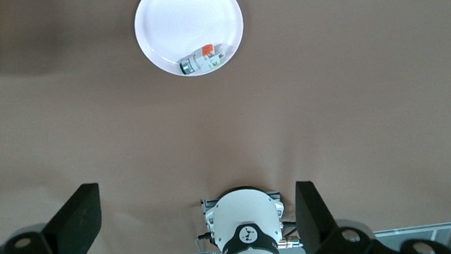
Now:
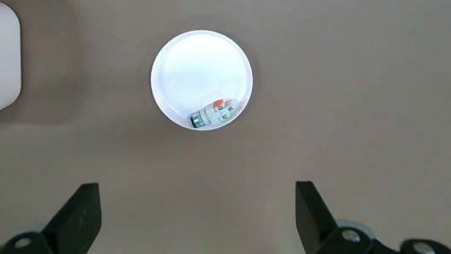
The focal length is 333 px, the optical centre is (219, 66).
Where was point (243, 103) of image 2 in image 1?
[233, 47]
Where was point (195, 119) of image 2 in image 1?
[185, 66]
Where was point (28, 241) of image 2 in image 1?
on the gripper
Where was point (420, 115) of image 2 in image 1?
[406, 51]
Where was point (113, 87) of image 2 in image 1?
[94, 36]
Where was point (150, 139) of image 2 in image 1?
[139, 85]
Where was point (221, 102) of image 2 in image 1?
[211, 48]
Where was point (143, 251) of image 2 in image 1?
[143, 178]
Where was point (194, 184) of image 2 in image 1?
[186, 122]
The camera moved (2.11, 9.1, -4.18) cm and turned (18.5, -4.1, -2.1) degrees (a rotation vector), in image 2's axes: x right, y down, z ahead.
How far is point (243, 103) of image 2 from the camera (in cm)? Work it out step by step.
In image 1: (233, 47)
Lens distortion: small
With the camera's turn undone = (233, 47) rotated by (-18.5, 4.1, 2.1) degrees = (257, 158)
Parallax in y = 158 - 103 = 55 px
Pixels from centre = 158 - 66 = 92 px
Depth = (focal length × move down - pixels from centre × move ahead) / parallax = (333 × 9.1 - 92 × (-4.18)) / 55 = (3030.3 - (-384.56)) / 55 = 3414.86 / 55 = 62.1 cm
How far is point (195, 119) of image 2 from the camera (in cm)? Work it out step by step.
In image 1: (185, 66)
Lens distortion: small
With the camera's turn undone = (185, 66) rotated by (-18.5, 4.1, 2.1) degrees = (206, 176)
Parallax in y = 176 - 119 = 57 px
Pixels from centre = 176 - 66 = 110 px
Depth = (focal length × move down - pixels from centre × move ahead) / parallax = (333 × 9.1 - 110 × (-4.18)) / 57 = (3030.3 - (-459.8)) / 57 = 3490.1 / 57 = 61.2 cm
